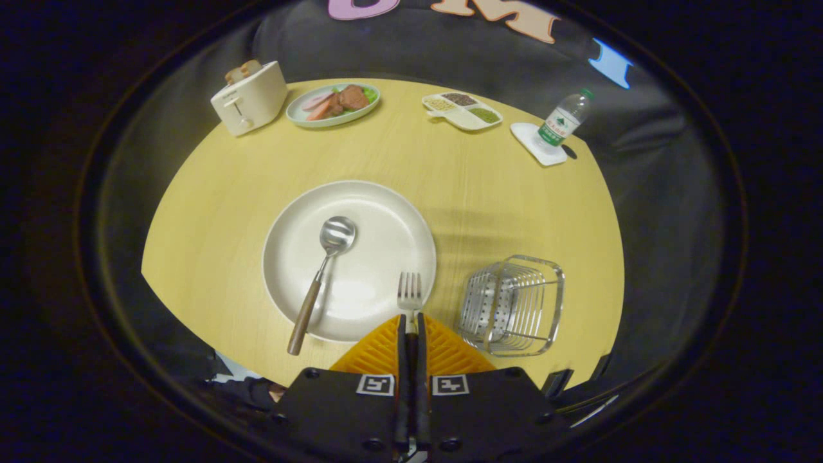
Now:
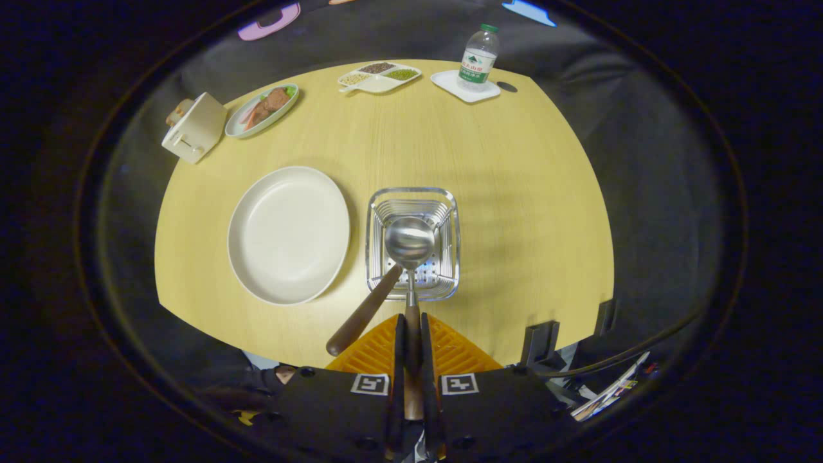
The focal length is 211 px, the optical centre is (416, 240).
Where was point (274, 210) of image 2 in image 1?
[336, 225]
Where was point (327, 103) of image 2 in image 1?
[408, 121]
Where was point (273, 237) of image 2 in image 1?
[329, 257]
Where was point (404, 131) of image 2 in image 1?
[487, 179]
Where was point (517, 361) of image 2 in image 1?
hidden
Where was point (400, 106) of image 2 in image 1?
[483, 150]
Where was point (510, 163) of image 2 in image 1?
[566, 232]
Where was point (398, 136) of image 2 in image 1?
[481, 183]
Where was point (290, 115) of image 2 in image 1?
[365, 121]
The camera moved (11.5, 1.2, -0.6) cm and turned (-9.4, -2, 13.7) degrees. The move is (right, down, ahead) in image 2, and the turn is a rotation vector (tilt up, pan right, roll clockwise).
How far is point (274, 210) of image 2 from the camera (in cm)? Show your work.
Match in image 1: (336, 225)
Lens distortion: too large to triangulate
Depth ≈ 26.7 cm
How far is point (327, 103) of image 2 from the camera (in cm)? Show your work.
Match in image 1: (408, 121)
Lens distortion: too large to triangulate
Depth ≈ 33.4 cm
